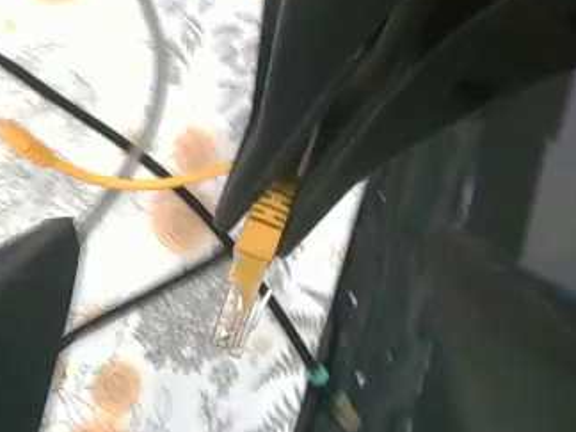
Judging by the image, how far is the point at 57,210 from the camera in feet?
1.325

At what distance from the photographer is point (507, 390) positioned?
10.3 centimetres

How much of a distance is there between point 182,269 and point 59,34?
0.524 feet

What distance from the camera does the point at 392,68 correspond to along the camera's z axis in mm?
126

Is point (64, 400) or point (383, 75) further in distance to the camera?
point (64, 400)

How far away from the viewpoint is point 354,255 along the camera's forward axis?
0.467 meters

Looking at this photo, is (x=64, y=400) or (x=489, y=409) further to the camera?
(x=64, y=400)

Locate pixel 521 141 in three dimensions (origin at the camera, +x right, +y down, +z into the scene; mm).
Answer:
(170, -55, 513)

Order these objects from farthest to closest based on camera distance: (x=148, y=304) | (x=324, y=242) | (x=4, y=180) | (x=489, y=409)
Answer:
1. (x=324, y=242)
2. (x=148, y=304)
3. (x=4, y=180)
4. (x=489, y=409)

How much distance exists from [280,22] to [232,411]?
1.150ft

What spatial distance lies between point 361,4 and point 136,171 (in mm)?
325

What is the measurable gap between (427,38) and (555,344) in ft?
0.179

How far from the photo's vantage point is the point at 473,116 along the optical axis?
0.500 metres

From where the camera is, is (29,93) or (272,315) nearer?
(29,93)

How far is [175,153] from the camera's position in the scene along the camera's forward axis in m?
0.428

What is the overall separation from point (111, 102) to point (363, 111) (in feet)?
1.014

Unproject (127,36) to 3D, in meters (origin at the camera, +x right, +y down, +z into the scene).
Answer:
(-0.099, -0.111, 0.418)

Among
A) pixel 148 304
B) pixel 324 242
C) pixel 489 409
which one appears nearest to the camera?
pixel 489 409

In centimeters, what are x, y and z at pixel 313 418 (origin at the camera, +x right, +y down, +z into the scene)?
(1.6, 12.7, 45.4)

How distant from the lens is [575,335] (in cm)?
8.8

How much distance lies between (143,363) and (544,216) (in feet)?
0.998

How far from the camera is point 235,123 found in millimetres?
441

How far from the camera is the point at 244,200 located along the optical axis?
0.164m
